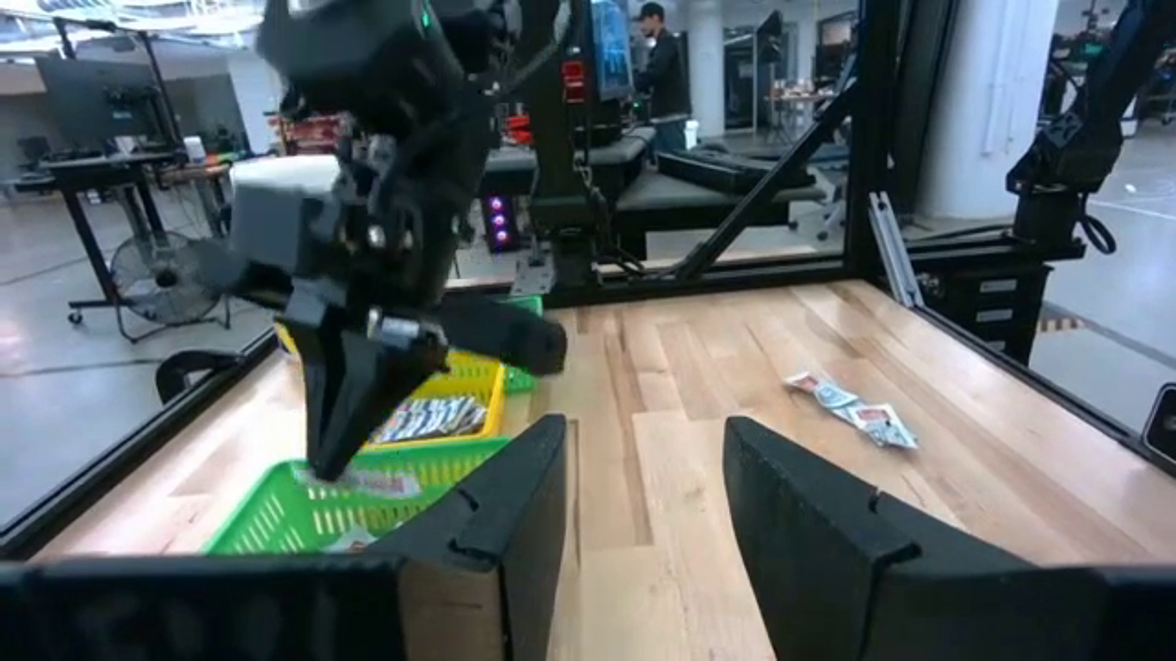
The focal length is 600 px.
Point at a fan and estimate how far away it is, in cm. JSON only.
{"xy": [166, 294], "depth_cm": 330.1}
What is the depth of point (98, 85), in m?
3.20
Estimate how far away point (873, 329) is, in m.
0.66
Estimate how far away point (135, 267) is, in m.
3.28
